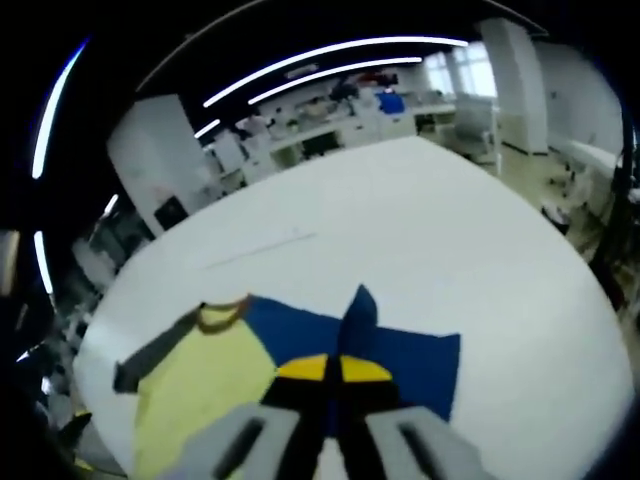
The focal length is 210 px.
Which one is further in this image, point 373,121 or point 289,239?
point 373,121

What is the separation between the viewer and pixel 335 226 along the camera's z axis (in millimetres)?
406

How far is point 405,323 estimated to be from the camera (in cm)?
21.4

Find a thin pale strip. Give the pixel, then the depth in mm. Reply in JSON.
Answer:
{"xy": [260, 250], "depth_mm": 434}

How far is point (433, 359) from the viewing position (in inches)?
6.27

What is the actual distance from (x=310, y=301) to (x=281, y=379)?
0.204 m

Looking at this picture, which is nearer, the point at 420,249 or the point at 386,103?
the point at 420,249

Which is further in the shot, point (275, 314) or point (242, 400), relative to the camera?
point (275, 314)

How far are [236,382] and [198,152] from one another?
340.4 centimetres

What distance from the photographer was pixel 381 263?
294 millimetres

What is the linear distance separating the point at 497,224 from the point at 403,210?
181 mm

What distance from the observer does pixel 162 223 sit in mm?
2037

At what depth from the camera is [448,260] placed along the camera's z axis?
254mm

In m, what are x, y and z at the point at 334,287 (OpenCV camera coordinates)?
(0.007, 0.041, 0.289)

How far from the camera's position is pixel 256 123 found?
3486 millimetres

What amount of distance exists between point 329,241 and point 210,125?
5874mm

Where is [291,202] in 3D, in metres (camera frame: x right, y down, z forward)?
(-0.108, -0.158, 0.581)

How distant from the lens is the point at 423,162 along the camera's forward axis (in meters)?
0.523
